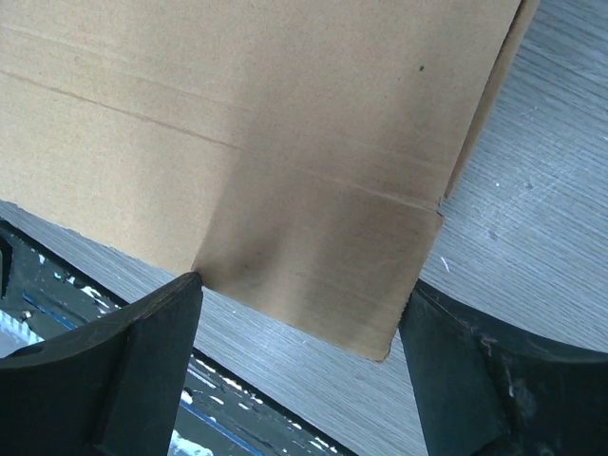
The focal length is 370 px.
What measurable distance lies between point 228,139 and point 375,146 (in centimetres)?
4.9

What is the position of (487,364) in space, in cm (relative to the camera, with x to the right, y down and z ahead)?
(3.8, 2.7, 7.4)

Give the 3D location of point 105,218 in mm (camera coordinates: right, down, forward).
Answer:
(-79, -5, 152)

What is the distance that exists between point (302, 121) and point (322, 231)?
0.119 ft

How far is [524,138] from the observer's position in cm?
17.1

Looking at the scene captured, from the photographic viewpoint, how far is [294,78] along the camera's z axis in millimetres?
113

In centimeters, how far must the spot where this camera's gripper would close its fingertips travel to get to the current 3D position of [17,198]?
12.7

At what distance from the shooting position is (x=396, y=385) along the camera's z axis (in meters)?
0.251

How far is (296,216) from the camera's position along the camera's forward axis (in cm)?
12.6

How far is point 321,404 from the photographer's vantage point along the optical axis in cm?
28.2

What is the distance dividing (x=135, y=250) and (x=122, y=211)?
0.055 feet

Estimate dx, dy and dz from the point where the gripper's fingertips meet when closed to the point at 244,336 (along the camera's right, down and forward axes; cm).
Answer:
(-3.9, 6.1, 13.1)

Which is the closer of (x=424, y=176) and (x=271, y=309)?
(x=424, y=176)

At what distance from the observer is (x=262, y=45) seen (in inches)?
4.44

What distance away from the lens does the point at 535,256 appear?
189 millimetres

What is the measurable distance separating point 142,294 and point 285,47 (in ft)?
0.819

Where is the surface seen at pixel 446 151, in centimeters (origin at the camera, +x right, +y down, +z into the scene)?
(4.3, -2.3, 10.8)

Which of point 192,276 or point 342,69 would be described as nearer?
point 342,69

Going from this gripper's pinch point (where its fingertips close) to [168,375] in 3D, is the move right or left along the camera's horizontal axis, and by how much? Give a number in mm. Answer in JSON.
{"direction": "left", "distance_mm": 38}

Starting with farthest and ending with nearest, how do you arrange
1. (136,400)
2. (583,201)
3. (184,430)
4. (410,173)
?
(184,430) → (583,201) → (410,173) → (136,400)

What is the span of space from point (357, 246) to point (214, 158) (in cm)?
5.7

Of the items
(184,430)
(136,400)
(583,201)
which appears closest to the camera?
(136,400)

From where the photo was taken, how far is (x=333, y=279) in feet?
0.425

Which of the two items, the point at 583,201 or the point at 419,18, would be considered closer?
the point at 419,18

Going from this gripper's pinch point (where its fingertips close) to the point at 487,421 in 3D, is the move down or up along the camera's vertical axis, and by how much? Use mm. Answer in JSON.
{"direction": "down", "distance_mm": 20}

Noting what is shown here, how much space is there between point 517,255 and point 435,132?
4.73 inches

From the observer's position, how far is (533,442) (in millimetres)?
64
